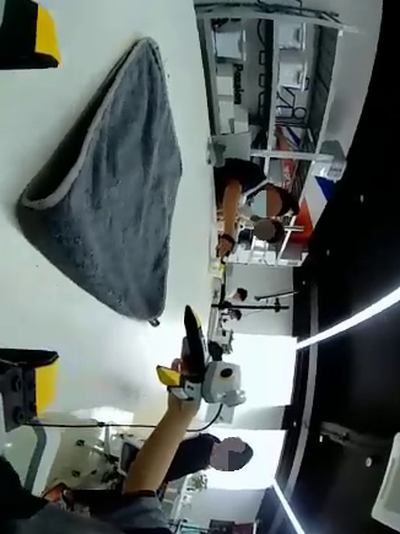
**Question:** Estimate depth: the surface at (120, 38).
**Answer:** ~22.7 centimetres

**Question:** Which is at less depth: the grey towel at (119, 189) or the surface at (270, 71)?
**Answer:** the grey towel at (119, 189)

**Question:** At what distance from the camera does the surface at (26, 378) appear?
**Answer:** ~7.7 centimetres

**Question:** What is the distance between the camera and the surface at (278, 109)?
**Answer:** ~285.5 centimetres

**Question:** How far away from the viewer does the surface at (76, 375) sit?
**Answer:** ~24.8 centimetres

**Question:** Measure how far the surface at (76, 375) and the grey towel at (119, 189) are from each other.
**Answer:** ~21.3 centimetres

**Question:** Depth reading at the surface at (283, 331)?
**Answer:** ~684.4 centimetres

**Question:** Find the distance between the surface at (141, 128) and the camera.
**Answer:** ~30.2 centimetres

